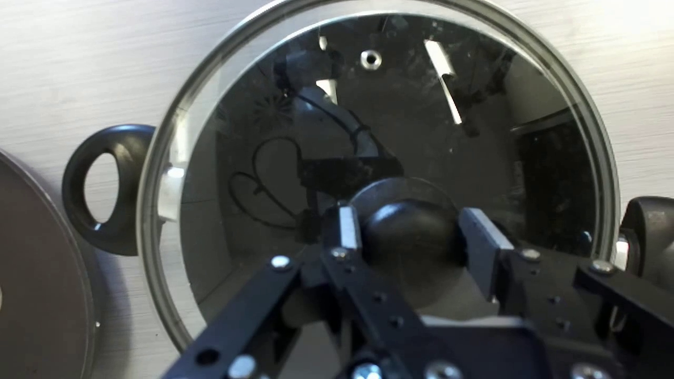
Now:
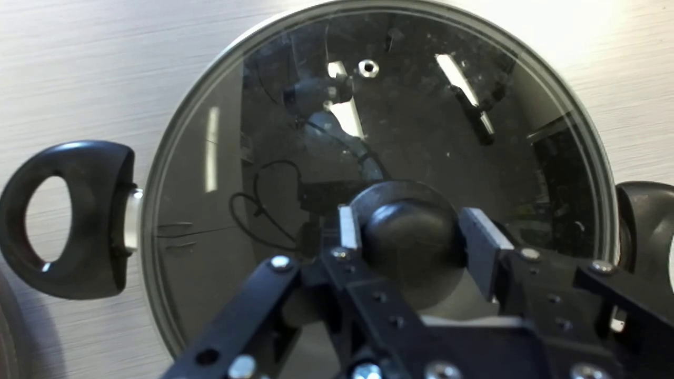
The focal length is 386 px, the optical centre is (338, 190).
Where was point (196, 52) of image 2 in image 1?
hidden
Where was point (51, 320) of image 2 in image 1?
[121, 270]
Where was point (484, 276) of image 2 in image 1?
on the gripper
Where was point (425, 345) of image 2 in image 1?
on the gripper
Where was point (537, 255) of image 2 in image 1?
on the gripper
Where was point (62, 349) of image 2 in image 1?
[128, 295]
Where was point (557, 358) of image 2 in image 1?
on the gripper
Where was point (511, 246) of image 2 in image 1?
on the gripper
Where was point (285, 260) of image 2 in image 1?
on the gripper
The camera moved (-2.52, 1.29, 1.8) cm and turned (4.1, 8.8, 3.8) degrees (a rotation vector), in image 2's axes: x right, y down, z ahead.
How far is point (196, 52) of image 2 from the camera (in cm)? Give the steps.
Same point in image 1: hidden, so can't triangulate
Depth ≈ 29.8 cm
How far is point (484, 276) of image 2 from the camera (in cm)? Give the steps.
Same point in image 1: it moves with the camera, so can't triangulate
Depth ≈ 14.3 cm
